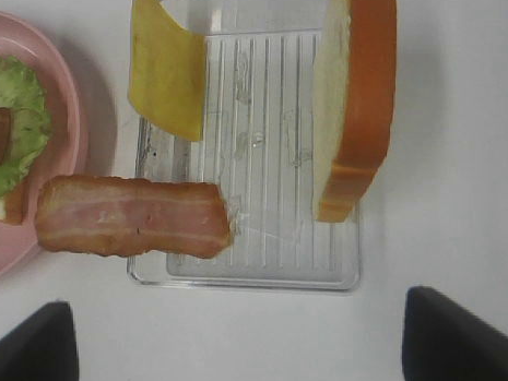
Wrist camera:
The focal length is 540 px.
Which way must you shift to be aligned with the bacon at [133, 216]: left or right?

Left.

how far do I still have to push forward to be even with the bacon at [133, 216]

Around 182mm.

